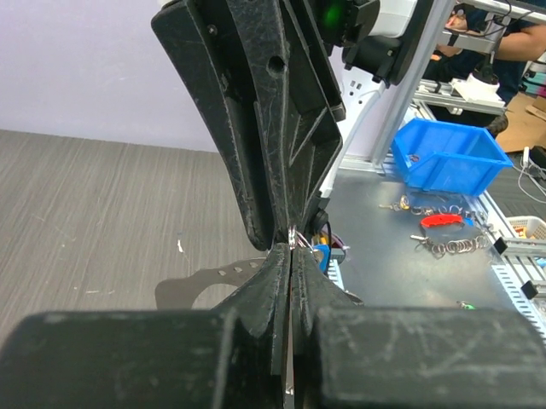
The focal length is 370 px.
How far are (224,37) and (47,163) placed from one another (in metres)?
0.698

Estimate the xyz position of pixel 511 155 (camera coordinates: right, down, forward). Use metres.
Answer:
(1.982, -0.409, 2.932)

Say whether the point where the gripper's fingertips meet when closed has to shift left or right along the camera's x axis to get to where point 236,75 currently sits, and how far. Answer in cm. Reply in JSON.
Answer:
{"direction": "left", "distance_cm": 2.4}

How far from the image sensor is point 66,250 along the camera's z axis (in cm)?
60.0

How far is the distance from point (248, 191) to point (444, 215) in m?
0.755

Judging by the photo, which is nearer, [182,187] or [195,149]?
[182,187]

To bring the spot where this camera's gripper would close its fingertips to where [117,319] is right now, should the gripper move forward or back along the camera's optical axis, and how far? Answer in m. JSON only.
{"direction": "back", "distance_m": 0.114}

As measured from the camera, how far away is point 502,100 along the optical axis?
133.4cm

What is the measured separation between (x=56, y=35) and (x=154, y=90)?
0.189 meters

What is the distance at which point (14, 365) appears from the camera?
3.3 cm

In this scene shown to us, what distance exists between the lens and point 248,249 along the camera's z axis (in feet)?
2.181

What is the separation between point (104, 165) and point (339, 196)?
1.622 ft

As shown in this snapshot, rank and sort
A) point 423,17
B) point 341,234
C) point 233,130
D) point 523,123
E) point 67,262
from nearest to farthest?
point 233,130
point 423,17
point 67,262
point 341,234
point 523,123

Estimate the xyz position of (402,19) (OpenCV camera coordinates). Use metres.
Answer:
(0.161, -0.232, 0.449)

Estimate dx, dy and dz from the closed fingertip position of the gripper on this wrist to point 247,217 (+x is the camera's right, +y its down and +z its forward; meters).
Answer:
(-0.018, -0.013, 0.023)

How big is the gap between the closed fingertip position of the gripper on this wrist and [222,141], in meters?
0.066

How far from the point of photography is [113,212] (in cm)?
67.5

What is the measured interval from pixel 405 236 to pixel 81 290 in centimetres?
59.5

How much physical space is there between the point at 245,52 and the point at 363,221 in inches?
24.78

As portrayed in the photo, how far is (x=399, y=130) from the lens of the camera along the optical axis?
0.920m

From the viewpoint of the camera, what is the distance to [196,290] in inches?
23.14

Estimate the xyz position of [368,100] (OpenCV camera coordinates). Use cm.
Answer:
(13.7, -14.9, 52.2)

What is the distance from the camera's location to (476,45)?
87.5 centimetres

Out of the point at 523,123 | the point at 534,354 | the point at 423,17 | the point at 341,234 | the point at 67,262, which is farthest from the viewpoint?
the point at 523,123

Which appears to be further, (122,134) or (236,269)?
(122,134)

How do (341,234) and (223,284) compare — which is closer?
(223,284)

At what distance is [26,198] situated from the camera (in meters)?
0.666
